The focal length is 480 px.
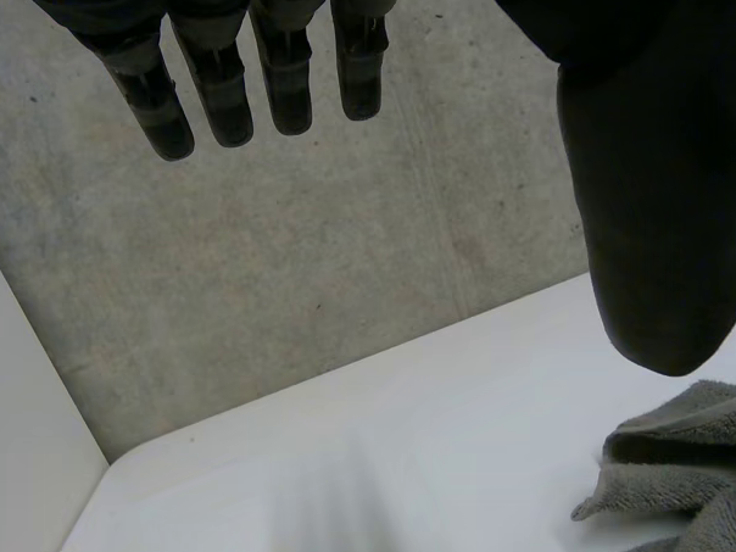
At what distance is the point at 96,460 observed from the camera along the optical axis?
0.65m

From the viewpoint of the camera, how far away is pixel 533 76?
2.255 ft

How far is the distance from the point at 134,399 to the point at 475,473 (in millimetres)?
504

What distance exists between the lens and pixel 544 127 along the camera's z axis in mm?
707

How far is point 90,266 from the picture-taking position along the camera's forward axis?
25.00 inches

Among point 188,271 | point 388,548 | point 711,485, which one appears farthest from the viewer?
point 188,271

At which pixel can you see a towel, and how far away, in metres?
(691,485), 0.297 metres

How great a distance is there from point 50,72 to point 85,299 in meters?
0.28

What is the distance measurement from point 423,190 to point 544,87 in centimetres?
23.3

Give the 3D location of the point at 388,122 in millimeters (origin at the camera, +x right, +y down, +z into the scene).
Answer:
(28, -213, 665)

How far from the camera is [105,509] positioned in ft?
1.84

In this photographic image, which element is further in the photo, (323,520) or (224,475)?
(224,475)

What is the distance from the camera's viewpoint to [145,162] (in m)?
0.62

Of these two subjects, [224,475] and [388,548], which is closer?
[388,548]

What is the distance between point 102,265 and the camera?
0.64m

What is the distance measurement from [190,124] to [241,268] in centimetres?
19.9

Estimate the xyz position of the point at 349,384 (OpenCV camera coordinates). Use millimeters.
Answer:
(-26, 150, 659)

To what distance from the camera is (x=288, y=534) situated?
42.0 centimetres
